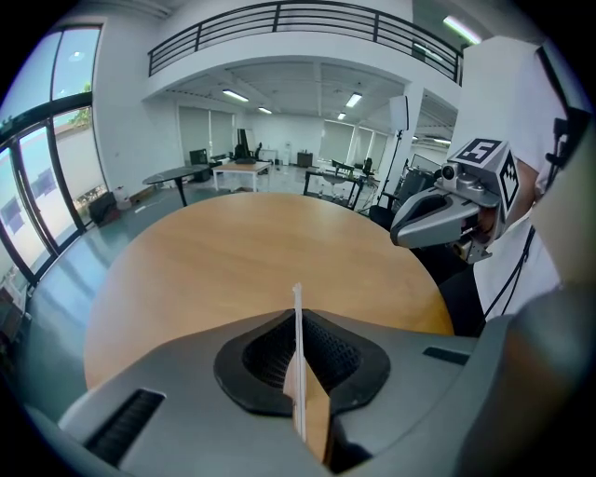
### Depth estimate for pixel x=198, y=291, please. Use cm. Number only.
24.4

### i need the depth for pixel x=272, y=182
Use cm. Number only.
389.6

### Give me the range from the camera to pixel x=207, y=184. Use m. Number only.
3.220

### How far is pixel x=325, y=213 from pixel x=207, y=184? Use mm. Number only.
3894

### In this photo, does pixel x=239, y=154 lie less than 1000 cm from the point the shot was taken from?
Yep.

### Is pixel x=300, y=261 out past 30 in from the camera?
Nope.

